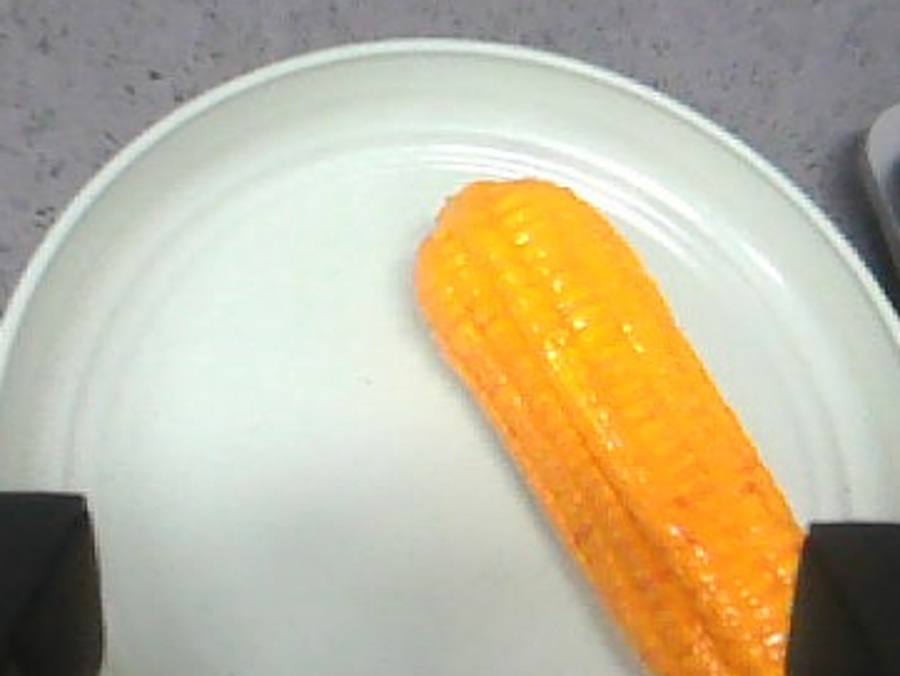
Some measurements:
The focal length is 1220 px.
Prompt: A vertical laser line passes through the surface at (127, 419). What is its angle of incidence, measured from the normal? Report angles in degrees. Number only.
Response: 15

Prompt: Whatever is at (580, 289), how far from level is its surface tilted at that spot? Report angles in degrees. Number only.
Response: 3

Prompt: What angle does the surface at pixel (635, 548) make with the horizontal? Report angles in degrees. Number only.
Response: 68

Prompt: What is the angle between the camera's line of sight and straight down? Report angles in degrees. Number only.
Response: 29

